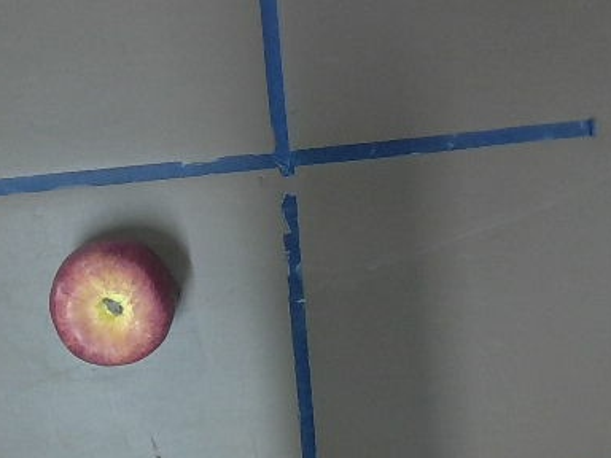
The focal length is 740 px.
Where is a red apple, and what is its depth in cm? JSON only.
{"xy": [115, 293], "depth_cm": 42.9}
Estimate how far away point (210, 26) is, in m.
0.439
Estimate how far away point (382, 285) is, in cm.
49.1
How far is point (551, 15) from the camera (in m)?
0.440
